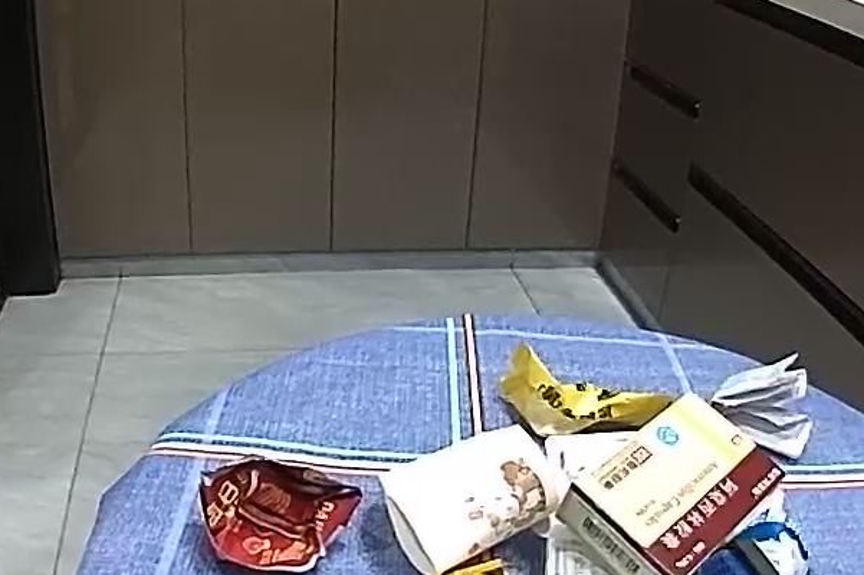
**Counting pixel columns from the left edge, does the red wrapper near (x=270, y=516) sit in a higher-numbered column than the yellow wrapper near (x=558, y=406)?**
No.

**Between the claim that the yellow wrapper near (x=558, y=406) is further left than the red wrapper near (x=270, y=516) and the claim that the red wrapper near (x=270, y=516) is further left than the yellow wrapper near (x=558, y=406), which is correct, the second claim or the first claim?**
The second claim.

**Reading the image line by line, starting at the top like a page of text, which of the yellow wrapper near (x=558, y=406) or the red wrapper near (x=270, y=516) comes later?**
The red wrapper.

